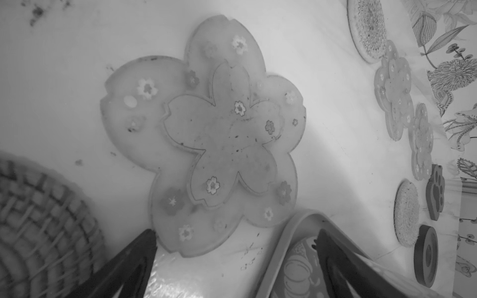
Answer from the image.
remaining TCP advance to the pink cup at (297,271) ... 1.0 centimetres
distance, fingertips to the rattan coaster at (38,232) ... 8.8 centimetres
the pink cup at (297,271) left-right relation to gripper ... right
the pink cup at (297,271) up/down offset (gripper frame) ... 4.7 centimetres down
